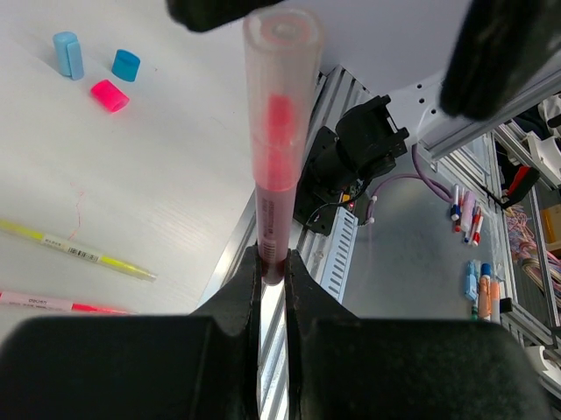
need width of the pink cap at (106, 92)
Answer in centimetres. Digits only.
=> 2.3
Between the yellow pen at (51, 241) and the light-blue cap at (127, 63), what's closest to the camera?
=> yellow pen
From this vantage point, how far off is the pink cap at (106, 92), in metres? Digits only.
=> 0.370
